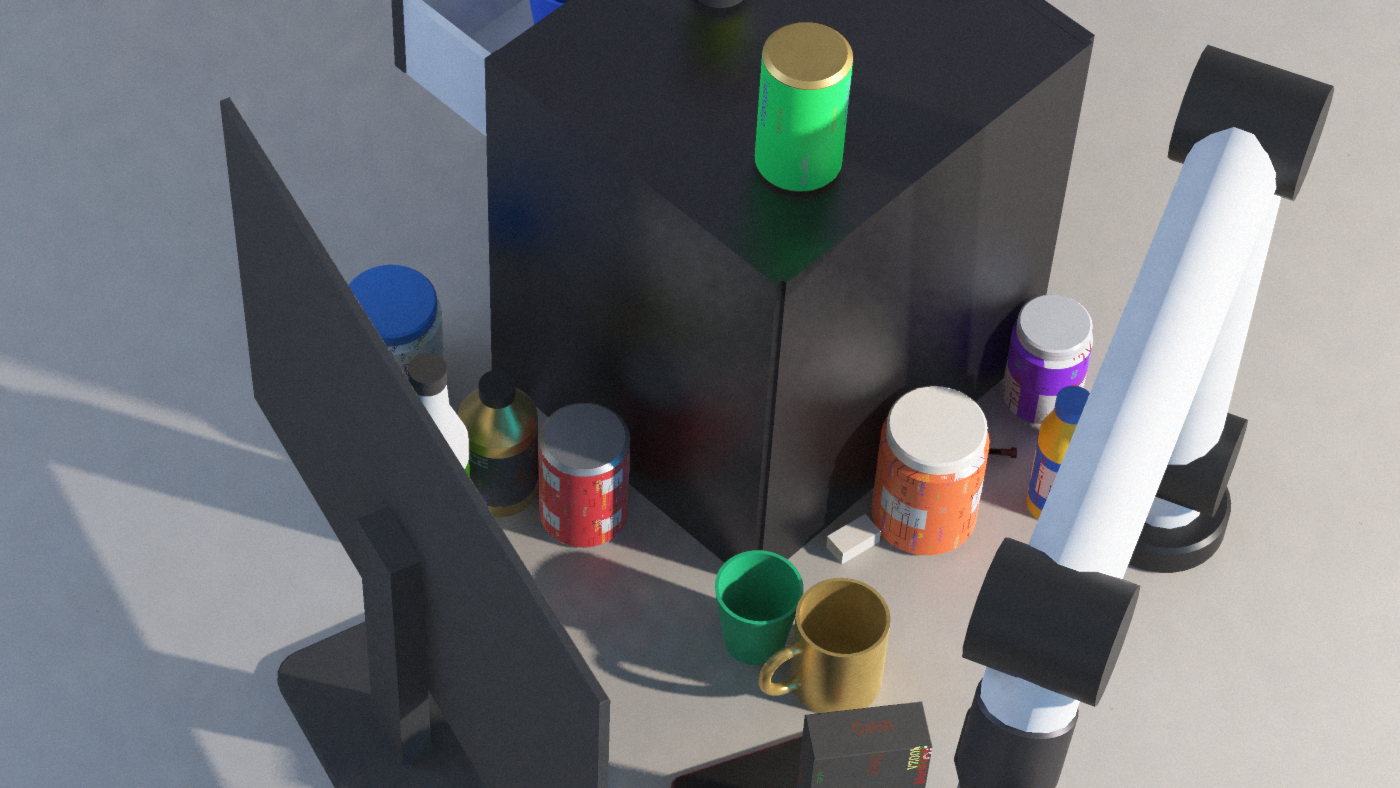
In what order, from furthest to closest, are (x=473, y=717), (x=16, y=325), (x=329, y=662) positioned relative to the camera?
(x=16, y=325), (x=329, y=662), (x=473, y=717)

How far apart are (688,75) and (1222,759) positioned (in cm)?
69.5

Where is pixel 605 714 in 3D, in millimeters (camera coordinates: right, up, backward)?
(-61, -208, -2204)

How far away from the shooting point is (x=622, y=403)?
278.4 cm

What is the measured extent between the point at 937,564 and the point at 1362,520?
0.37 m

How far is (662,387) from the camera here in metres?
2.72

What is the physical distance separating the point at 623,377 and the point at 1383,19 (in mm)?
913

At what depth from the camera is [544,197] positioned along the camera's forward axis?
8.774 feet

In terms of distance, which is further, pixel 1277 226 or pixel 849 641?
pixel 1277 226

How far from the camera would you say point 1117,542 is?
224.6cm

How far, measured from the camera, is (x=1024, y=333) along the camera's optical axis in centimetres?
284.2

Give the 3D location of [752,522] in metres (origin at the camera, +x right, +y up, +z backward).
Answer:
(0.042, -0.104, -2.738)

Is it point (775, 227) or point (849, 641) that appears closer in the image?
point (775, 227)

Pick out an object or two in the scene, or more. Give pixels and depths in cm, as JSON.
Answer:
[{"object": "can", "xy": [584, 474], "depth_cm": 273.5}, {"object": "jar", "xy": [930, 470], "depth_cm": 273.2}]

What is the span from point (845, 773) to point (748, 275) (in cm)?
37.5

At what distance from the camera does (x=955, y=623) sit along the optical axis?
9.151 feet

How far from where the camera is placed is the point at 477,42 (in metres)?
2.79

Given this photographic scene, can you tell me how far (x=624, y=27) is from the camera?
2.64m
